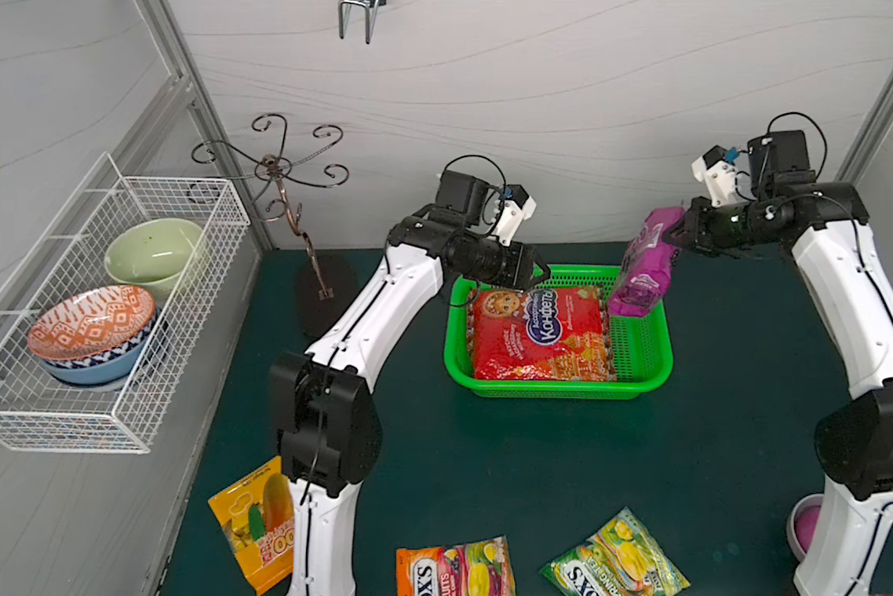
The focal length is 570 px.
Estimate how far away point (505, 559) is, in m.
0.81
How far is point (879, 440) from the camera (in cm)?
50.2
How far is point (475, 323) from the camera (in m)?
1.02
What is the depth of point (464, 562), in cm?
80.0
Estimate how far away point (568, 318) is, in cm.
99.7
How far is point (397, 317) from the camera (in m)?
0.60
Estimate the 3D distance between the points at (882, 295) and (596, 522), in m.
0.51
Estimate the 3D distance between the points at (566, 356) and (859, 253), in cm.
49.5
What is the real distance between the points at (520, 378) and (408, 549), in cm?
30.2
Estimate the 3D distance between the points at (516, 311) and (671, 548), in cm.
44.0
